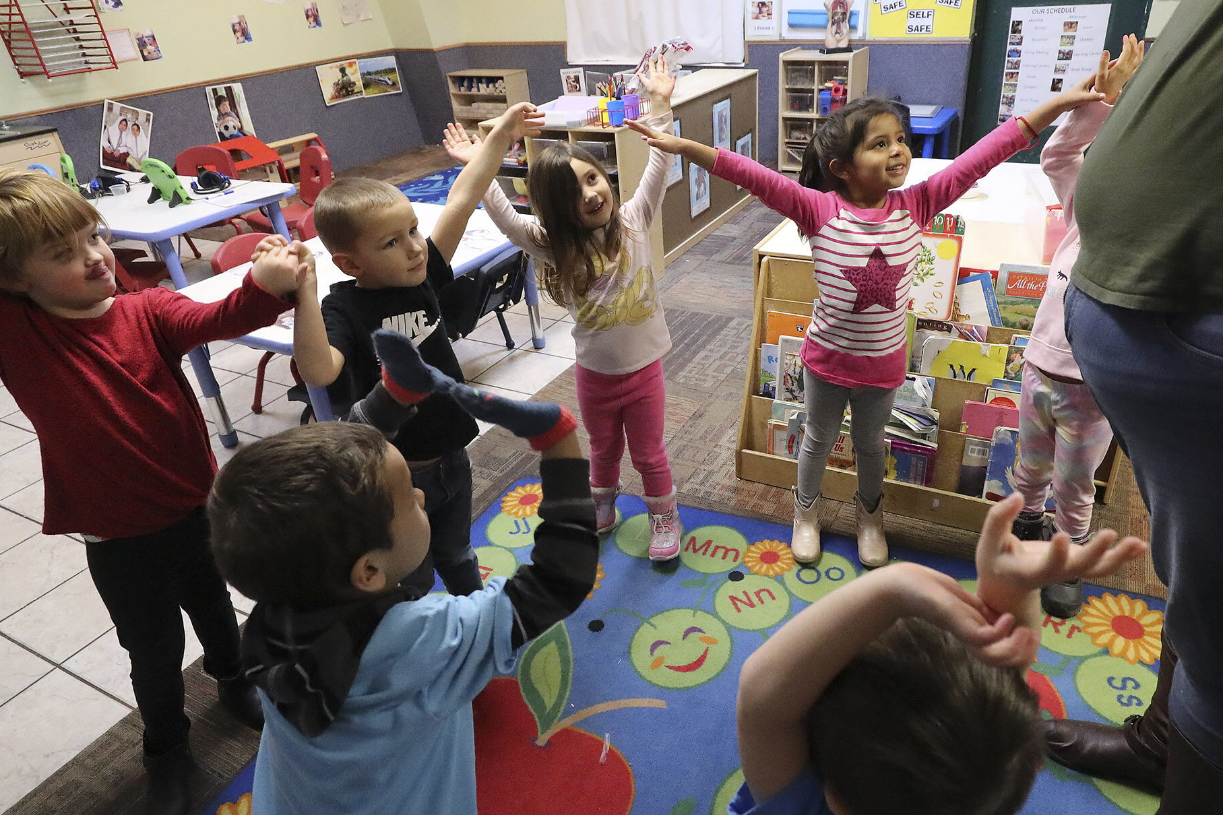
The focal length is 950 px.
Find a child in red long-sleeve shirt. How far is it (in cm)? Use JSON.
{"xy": [93, 401], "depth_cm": 155.4}
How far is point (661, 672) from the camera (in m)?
2.066
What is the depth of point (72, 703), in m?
2.206
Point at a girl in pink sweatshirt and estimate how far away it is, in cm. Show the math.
Position in the image: (1052, 361)
Endpoints: (1047, 609), (1105, 55)
Apparent size = sqrt((1105 - 1047)^2 + (609 - 55)^2) = 557 px
Actual size: about 116.9 cm
Depth = focal length * actual size / apparent size = 950 * 116.9 / 557 = 199.4 cm
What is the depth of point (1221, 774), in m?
1.153
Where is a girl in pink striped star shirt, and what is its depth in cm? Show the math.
Position in the image: (859, 275)
Endpoints: (815, 557), (888, 101)
Apparent size = sqrt((888 - 815)^2 + (557 - 101)^2) = 462 px
Actual size: about 95.9 cm
Depth = focal length * actual size / apparent size = 950 * 95.9 / 462 = 197.2 cm
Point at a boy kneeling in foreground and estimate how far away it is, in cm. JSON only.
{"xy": [384, 650], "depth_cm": 110.4}
